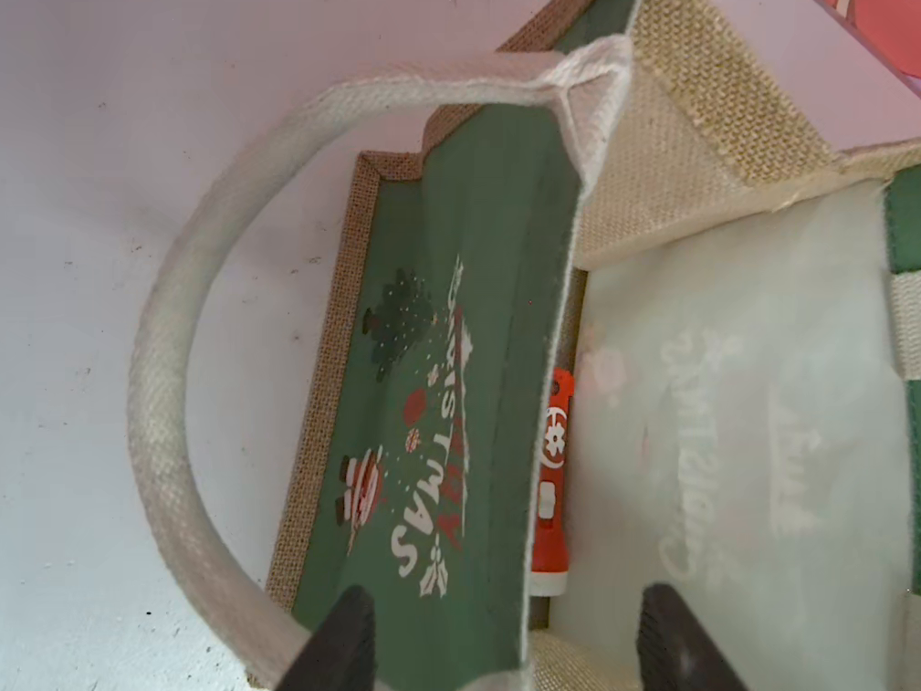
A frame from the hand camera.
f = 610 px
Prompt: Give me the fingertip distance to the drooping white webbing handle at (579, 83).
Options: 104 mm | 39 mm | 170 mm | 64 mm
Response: 104 mm

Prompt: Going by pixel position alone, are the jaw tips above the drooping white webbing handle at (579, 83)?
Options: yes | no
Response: no

